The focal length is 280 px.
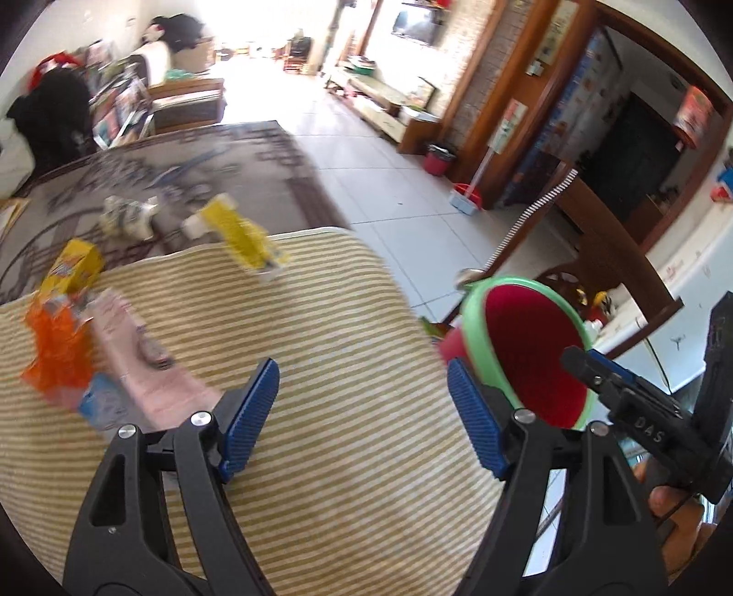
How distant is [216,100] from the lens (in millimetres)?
1366

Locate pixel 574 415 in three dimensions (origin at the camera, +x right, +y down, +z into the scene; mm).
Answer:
(292, 177, 281)

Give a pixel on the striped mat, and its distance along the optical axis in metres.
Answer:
(348,322), 0.302 metres

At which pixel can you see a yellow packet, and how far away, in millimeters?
(242, 238), 276 millimeters

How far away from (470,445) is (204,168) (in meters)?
0.559

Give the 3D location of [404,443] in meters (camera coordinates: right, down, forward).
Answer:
(0.038, 0.147, 0.237)

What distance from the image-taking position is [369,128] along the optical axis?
2.607 metres

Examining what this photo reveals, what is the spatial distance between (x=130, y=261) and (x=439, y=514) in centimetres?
44.6

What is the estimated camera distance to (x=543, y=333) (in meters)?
0.392

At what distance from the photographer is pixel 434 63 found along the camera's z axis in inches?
81.91

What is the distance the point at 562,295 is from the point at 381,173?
1785 millimetres

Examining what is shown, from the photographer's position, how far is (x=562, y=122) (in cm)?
167.0

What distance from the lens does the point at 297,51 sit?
10.746 feet

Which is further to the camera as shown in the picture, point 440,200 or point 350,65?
point 350,65

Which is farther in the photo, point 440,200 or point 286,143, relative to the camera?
point 440,200

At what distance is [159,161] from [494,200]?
2381 mm

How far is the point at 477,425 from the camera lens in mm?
83

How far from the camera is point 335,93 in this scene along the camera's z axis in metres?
3.013

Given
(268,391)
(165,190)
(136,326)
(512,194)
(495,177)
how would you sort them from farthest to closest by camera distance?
1. (512,194)
2. (495,177)
3. (165,190)
4. (136,326)
5. (268,391)
